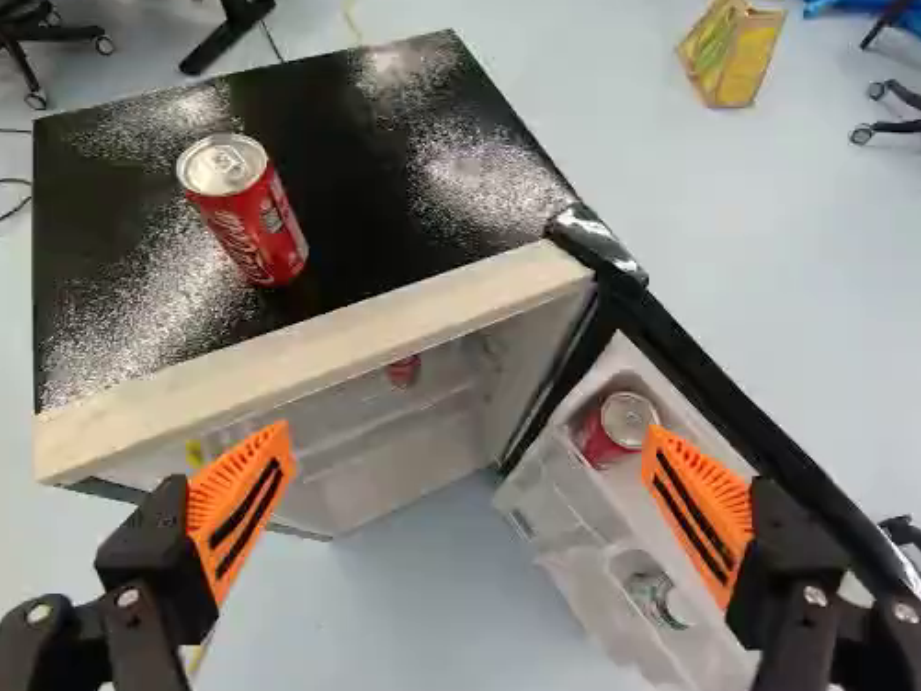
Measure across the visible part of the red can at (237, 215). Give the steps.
Real size ≈ 5.8 cm
Endpoints: (213, 233), (282, 184)
Apparent size = sqrt((282 - 213)^2 + (233 - 184)^2) = 85 px
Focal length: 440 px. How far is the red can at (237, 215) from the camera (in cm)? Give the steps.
Depth = focal length * real size / apparent size = 440 * 5.8 / 85 = 30.0 cm
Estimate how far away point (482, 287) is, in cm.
37.1
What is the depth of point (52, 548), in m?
0.94
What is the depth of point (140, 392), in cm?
31.6
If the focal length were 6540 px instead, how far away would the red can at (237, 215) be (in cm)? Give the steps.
Depth = focal length * real size / apparent size = 6540 * 5.8 / 85 = 446.3 cm
